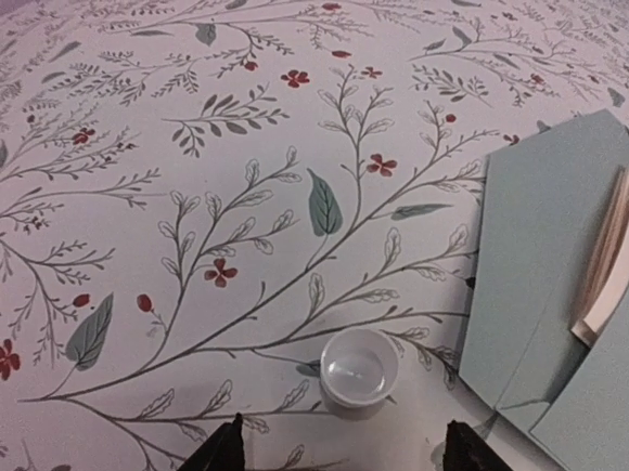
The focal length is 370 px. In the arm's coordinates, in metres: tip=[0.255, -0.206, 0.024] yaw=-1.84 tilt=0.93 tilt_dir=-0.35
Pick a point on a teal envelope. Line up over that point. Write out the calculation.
Teal envelope: at (605, 408)
Going straight down, the gripper lands at: (338, 440)
Gap right in the picture ≈ 0.102 m
Gap up in the picture ≈ 0.000 m
Picture right, in the arm's axes = (cos(yaw), sin(yaw)) = (cos(-1.84), sin(-1.84)) = (-0.266, -0.964)
Picture up, in the arm's axes = (-sin(yaw), cos(yaw)) = (0.964, -0.266)
Move = gap right × picture right + gap up × picture up = 0.102 × (-0.266, -0.964) + 0.000 × (0.964, -0.266) = (-0.027, -0.098) m
Goal = tip + move = (0.255, -0.206) + (-0.027, -0.098) = (0.228, -0.304) m
Length of the move = √((-0.027)² + (-0.098)²) = 0.102 m
Lined up before moving (within 0.02 m)? 0.102 ≥ 0.02, so no
